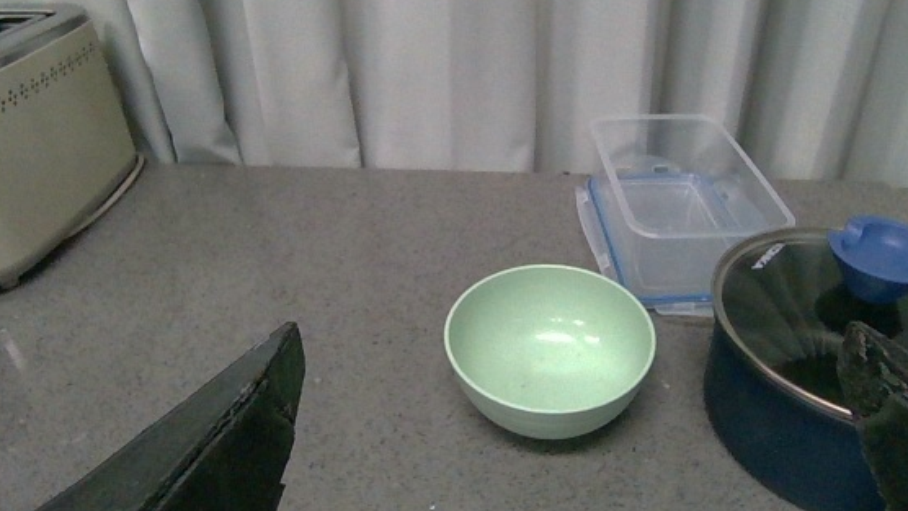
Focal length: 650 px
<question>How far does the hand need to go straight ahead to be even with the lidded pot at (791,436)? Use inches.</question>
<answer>About 6.2 in, forward only.</answer>
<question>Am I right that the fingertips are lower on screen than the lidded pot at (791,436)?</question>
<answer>No.</answer>
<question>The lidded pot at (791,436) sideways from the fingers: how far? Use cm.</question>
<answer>14.4 cm right.</answer>
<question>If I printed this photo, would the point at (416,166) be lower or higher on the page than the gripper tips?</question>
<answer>The point at (416,166) is higher in the photo.</answer>
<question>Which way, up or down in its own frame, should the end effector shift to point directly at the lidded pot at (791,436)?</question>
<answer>You'd move down.</answer>
